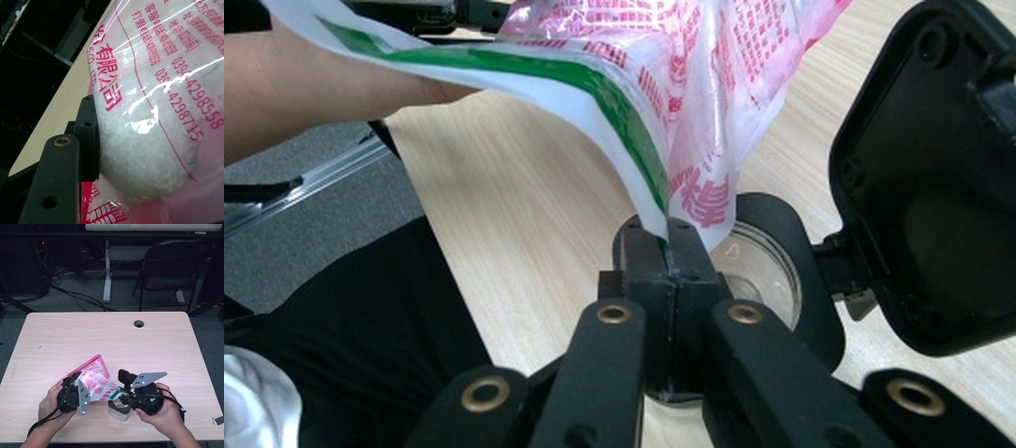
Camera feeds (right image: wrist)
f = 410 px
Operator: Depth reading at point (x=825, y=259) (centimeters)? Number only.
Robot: 14.6
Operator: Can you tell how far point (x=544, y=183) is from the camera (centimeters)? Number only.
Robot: 28.7
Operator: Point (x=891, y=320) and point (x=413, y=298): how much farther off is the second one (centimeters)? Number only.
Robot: 22.9
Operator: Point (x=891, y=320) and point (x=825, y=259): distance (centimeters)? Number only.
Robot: 3.0
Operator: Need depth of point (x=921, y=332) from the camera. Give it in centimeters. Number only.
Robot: 11.1
